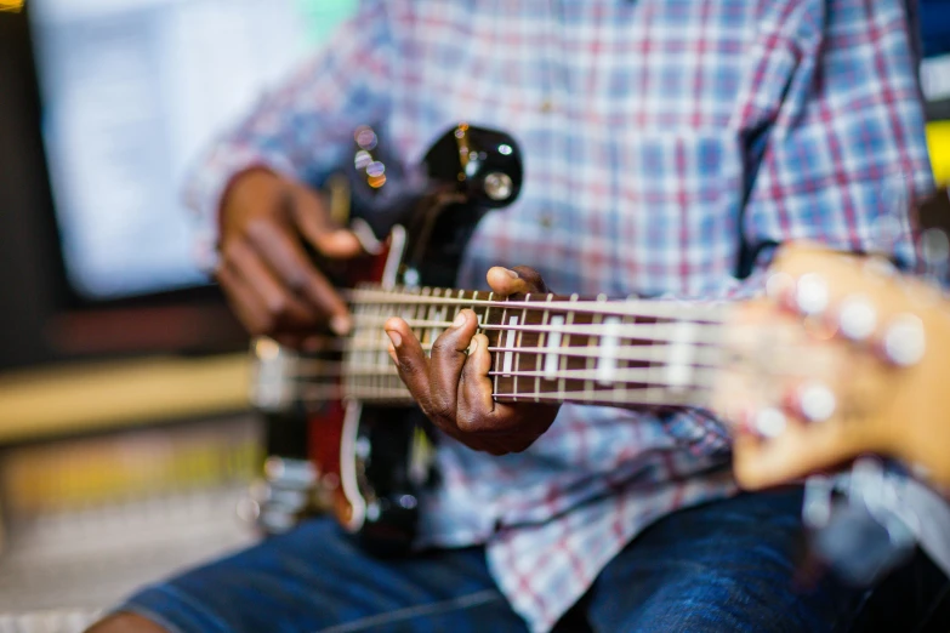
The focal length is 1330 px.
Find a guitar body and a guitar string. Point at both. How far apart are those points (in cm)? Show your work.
Guitar body: at (399, 255), depth: about 105.3 cm
Guitar string: at (540, 303), depth: about 80.2 cm
Offset across the image: about 10.7 cm
Depth offset = 105.3 - 80.2 = 25.1 cm
Total distance = sqrt(offset across the image^2 + depth offset^2) = sqrt(10.7^2 + 25.1^2) = 27.3 cm
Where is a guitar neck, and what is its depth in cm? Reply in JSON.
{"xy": [550, 344], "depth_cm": 79.3}
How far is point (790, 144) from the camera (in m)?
0.99
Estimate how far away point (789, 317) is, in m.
0.68
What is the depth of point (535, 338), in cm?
80.2
